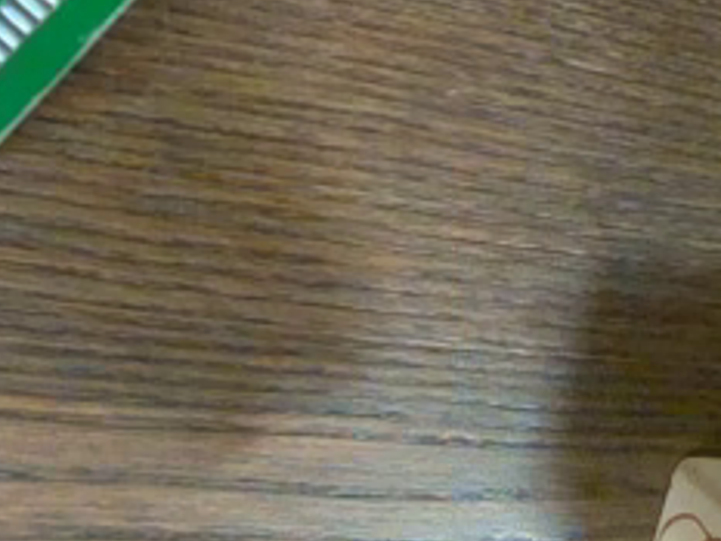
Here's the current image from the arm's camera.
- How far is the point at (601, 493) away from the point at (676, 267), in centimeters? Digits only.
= 3.0
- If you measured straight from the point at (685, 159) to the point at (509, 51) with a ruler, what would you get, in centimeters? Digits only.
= 2.5
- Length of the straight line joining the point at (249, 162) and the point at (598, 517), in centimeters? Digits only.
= 6.2
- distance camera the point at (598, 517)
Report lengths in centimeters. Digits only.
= 12.5
